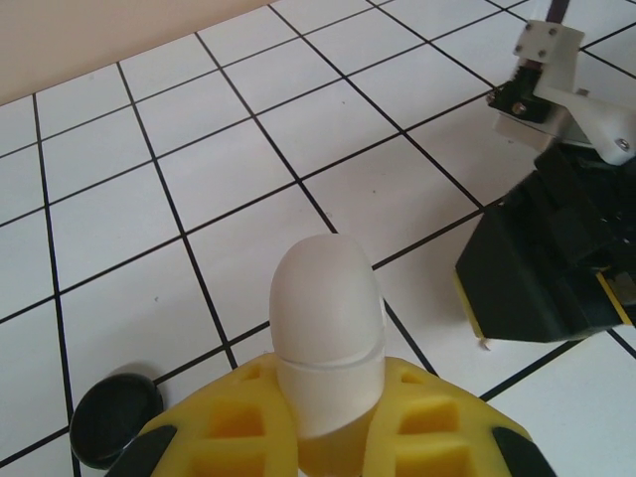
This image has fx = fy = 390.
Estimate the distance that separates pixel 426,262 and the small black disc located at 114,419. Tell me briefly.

Close to 0.207m.

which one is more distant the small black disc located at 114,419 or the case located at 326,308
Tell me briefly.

The small black disc, by depth.

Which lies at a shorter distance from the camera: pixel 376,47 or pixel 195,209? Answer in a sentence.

The nearer one is pixel 195,209.

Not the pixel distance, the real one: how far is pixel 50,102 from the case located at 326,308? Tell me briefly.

Straight line: 0.502m.

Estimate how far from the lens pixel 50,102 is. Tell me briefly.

0.433m, roughly.

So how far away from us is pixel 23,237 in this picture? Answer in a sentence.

The camera is 0.323m from pixel 23,237.

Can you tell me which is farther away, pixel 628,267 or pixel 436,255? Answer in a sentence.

Pixel 436,255 lies farther out.

